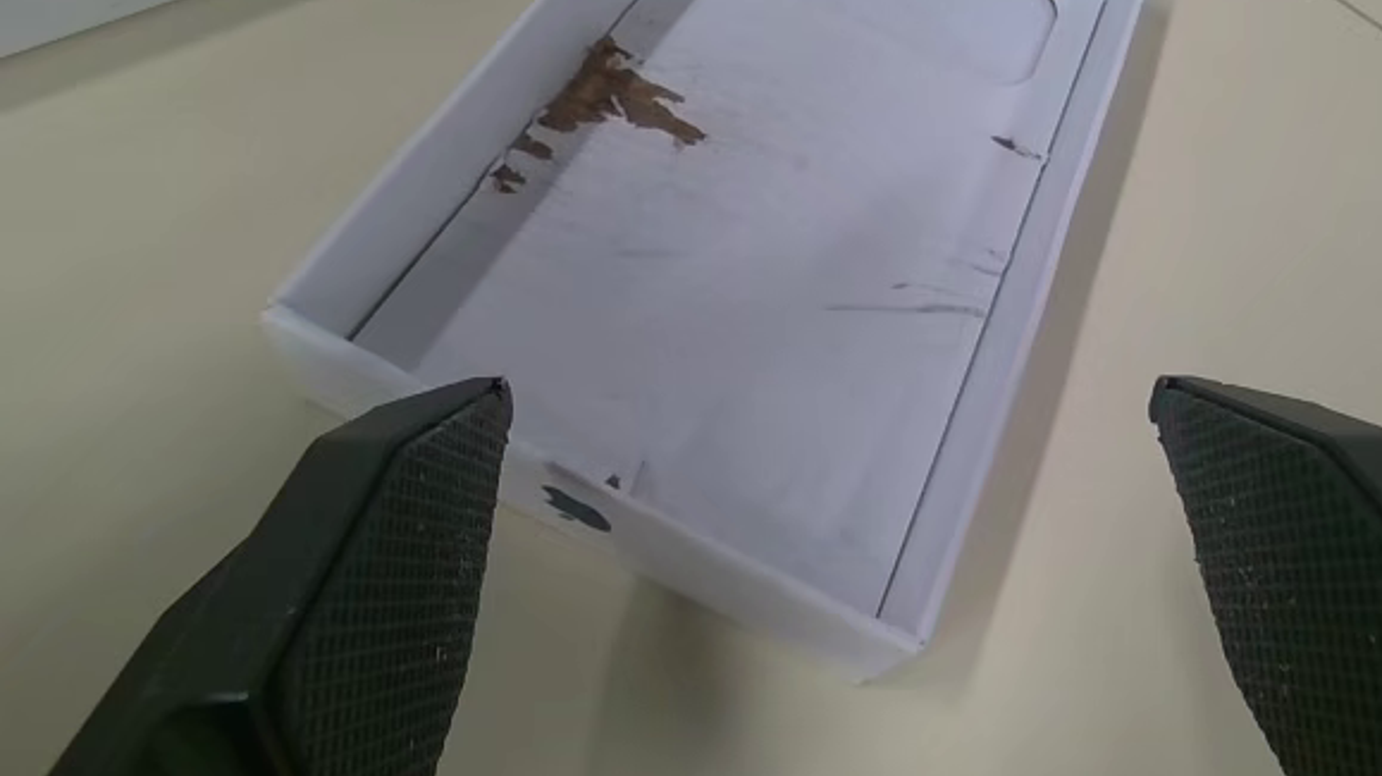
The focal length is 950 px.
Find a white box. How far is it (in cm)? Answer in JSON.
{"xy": [745, 239], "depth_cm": 17.1}
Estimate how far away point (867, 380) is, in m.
0.162
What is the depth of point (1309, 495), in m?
0.075
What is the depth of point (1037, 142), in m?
0.202
